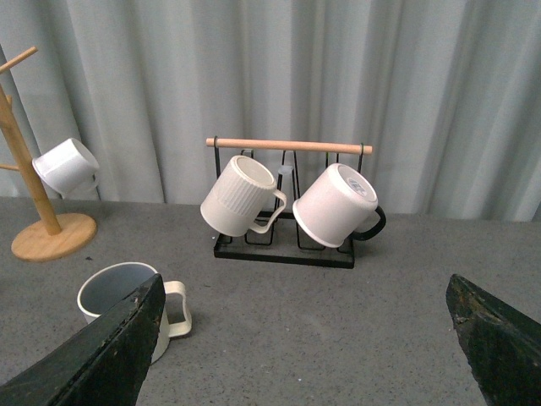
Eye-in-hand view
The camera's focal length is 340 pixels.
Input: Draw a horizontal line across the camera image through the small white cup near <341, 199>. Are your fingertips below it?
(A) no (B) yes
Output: B
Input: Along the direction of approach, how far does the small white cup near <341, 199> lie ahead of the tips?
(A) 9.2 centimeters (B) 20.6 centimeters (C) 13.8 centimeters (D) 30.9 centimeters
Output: D
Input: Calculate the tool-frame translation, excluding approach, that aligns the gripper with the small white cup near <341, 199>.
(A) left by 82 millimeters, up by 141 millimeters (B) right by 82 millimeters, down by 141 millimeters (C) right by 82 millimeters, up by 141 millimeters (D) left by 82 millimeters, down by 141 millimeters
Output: B
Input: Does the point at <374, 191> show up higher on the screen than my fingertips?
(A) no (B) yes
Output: B
